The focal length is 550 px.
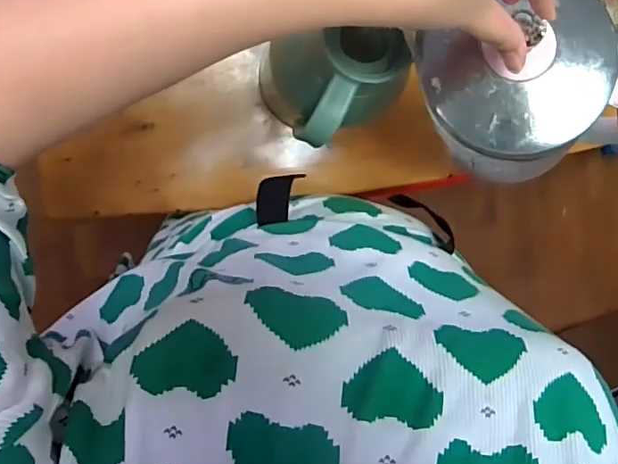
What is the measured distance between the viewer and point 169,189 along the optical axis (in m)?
0.692

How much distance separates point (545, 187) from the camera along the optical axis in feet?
5.102

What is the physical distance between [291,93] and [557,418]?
346mm

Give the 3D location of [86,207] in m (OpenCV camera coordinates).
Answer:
(-0.284, -0.020, 0.669)

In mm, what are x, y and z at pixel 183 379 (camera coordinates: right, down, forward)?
(-55, 68, 237)

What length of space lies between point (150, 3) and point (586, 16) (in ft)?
0.897

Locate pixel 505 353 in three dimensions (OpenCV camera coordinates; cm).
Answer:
(10.4, 7.1, 28.6)

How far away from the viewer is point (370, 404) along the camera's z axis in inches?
9.73

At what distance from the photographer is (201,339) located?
0.253 metres

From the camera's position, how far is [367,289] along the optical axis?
0.331m

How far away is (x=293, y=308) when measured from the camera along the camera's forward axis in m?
0.276

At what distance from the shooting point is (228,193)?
71.0 centimetres

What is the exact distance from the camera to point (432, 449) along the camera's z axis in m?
0.238

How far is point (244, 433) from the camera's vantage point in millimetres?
217
